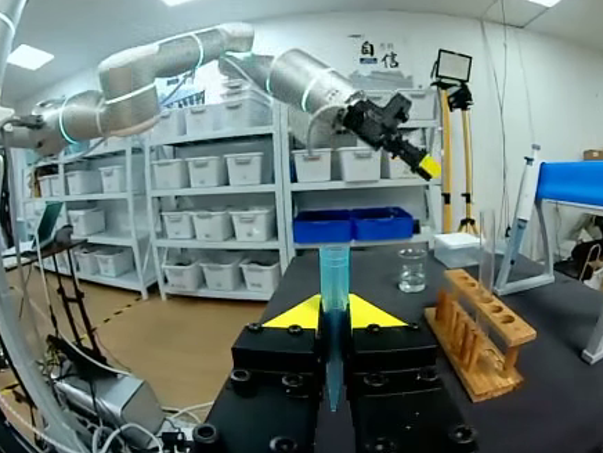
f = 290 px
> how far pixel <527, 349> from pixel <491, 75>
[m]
2.894 meters.
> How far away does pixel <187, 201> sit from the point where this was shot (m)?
2.682 meters.
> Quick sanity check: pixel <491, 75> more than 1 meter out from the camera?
Yes.
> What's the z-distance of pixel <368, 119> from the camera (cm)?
47.0 centimeters.
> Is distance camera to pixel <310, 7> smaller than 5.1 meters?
Yes.
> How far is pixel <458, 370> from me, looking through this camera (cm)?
30.0 centimeters.
